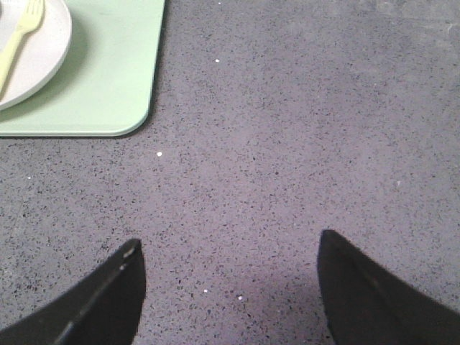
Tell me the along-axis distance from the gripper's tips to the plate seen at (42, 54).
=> 34.4 cm.
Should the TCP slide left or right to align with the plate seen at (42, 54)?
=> Left.
